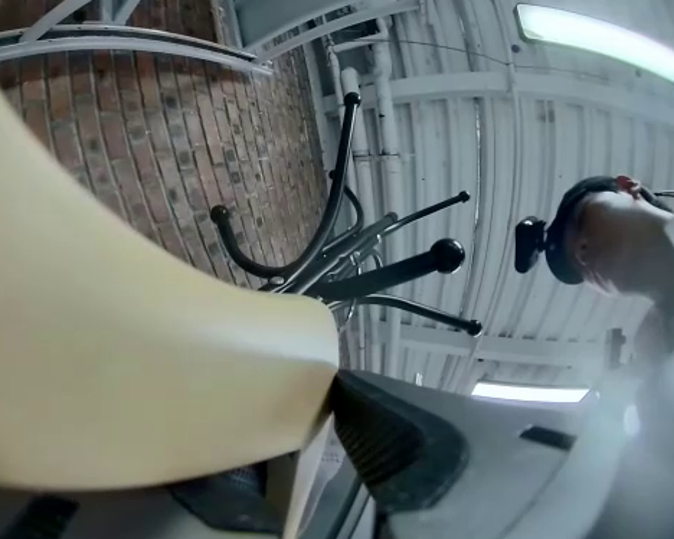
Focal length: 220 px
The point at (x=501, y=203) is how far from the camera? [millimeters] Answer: roughly 1325 mm
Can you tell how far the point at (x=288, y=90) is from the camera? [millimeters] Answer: roughly 897 mm
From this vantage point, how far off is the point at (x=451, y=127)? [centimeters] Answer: roughly 123.8 cm
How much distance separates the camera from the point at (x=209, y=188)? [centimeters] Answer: roughly 59.0 cm
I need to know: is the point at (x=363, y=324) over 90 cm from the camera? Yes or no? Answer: yes
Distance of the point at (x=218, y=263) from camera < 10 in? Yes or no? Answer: no
